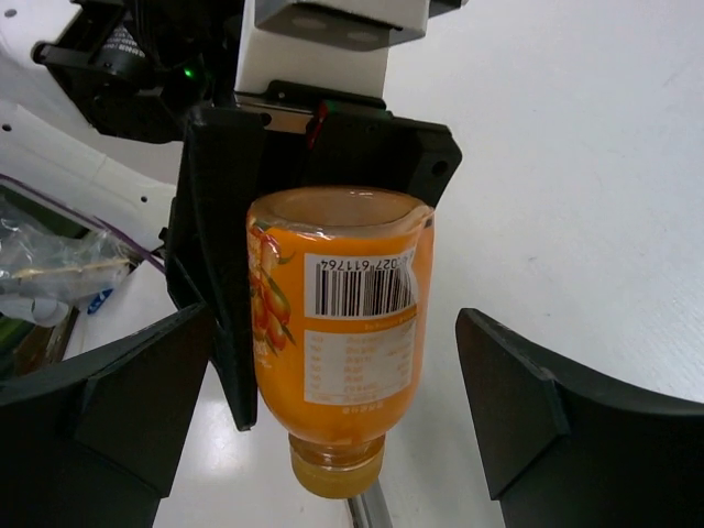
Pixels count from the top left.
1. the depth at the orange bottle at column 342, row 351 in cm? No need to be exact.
13 centimeters
